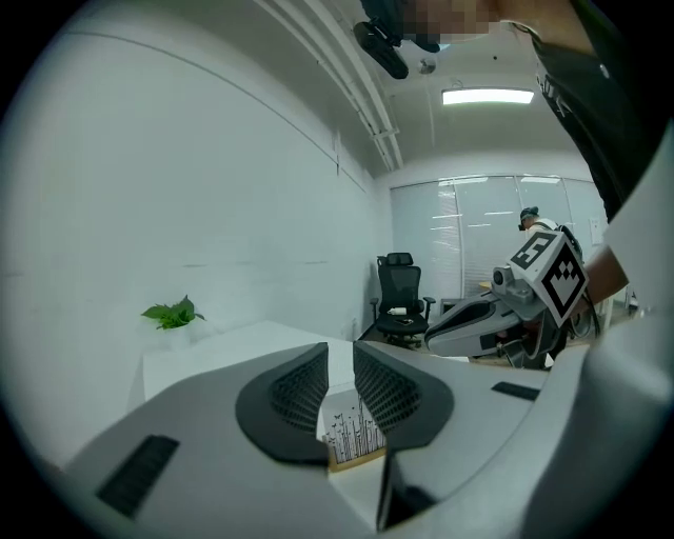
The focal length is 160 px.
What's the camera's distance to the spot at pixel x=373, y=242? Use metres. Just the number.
2.248
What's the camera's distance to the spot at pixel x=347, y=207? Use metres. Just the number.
1.601
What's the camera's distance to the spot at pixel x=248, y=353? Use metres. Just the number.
0.461
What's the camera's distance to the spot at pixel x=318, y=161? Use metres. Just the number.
1.190
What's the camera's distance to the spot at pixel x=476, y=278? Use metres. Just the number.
1.842
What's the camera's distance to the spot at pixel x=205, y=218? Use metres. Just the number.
0.535
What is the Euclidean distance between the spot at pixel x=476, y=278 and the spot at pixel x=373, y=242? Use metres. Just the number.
1.589
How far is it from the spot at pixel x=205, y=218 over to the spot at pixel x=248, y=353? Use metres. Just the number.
0.563
